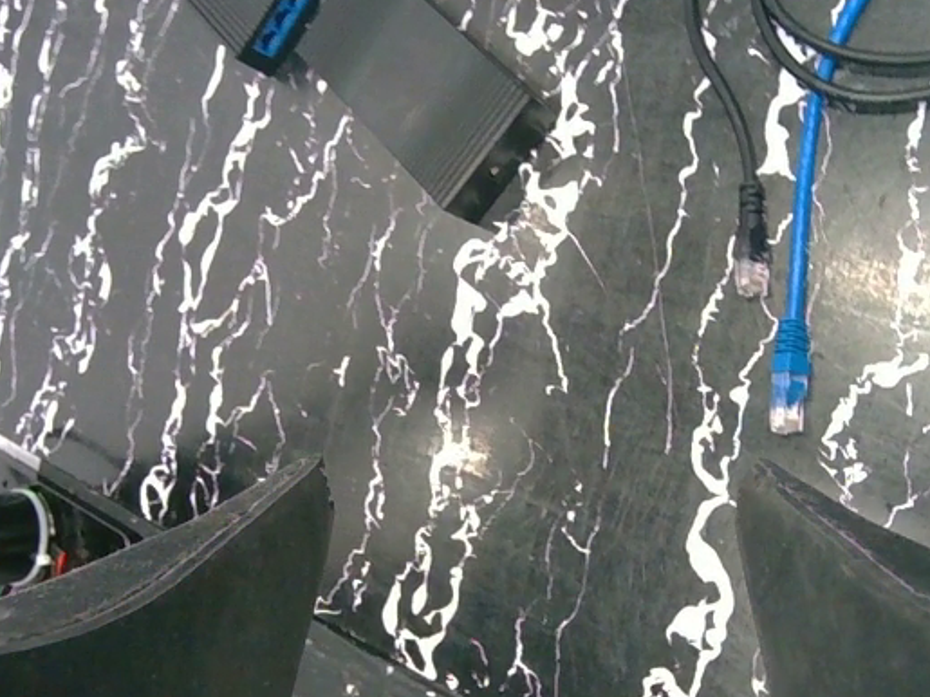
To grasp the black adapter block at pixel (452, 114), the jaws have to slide left.
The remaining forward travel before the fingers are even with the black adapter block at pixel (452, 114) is 24.4 cm.
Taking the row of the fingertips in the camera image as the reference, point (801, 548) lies below it.
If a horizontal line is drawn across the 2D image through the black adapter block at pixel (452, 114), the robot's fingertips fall below it.
